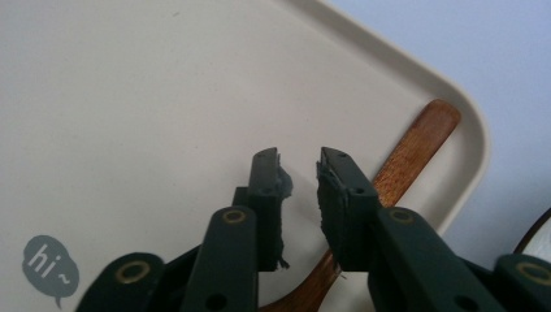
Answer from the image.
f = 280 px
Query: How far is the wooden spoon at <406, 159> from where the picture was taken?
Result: Close to 12.5 cm.
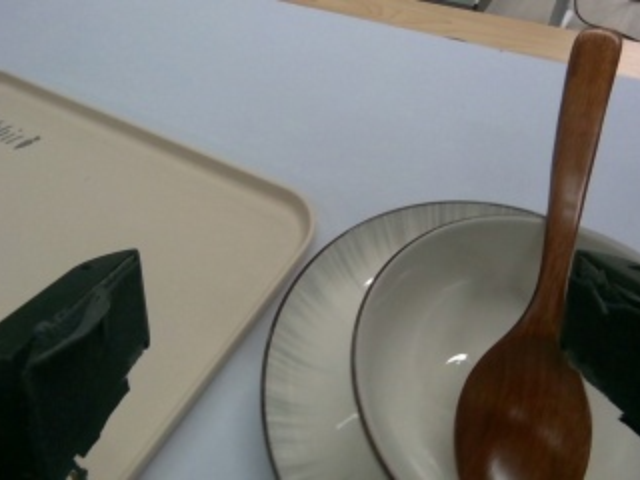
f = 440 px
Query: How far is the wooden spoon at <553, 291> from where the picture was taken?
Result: Close to 15.2 cm.
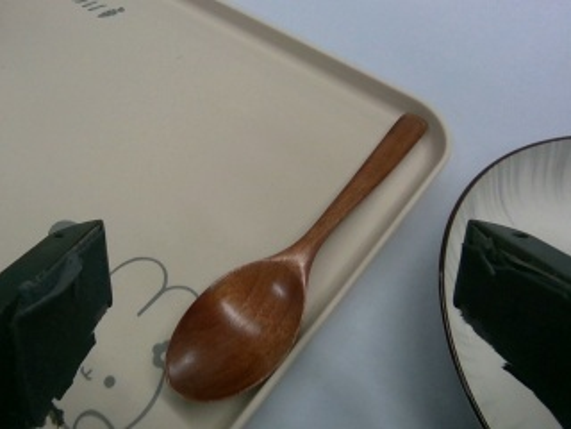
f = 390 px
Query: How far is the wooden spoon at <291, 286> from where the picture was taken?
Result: Close to 16.2 cm.
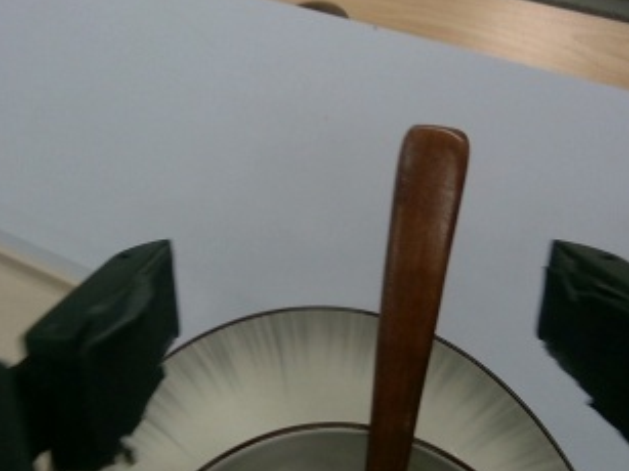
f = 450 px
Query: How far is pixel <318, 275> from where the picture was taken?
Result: Close to 21.2 cm.
